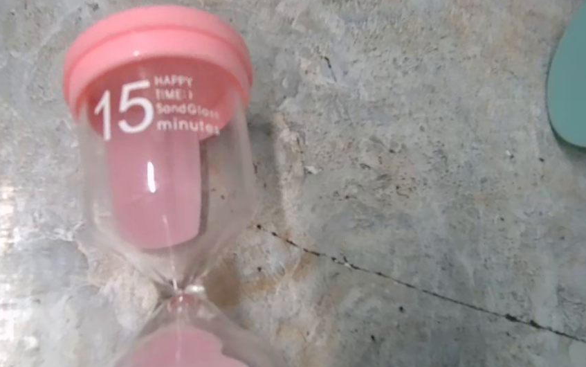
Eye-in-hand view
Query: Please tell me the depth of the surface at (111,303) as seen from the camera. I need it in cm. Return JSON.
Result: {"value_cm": 10.7}
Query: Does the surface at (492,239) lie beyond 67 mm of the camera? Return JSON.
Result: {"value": true}
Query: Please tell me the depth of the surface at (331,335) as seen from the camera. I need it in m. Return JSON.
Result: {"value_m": 0.119}
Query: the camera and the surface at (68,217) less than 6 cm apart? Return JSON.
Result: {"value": false}
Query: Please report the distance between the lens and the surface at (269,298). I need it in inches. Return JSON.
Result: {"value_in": 4.6}
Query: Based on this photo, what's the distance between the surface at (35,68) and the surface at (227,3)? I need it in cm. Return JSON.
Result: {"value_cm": 6.1}
